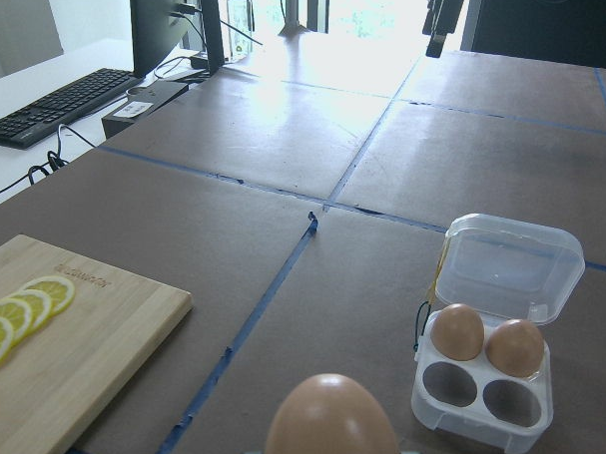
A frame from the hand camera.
**Question:** Is point <20, 256> further away from the camera than point <488, 43>? True or false?
**Answer:** False.

**Question:** How distant is point <562, 70> from point <336, 405> (cm)?
**Answer:** 121.4

**Question:** Point <336, 405> closer than 7 centimetres to the lens? True or false?
**Answer:** False.

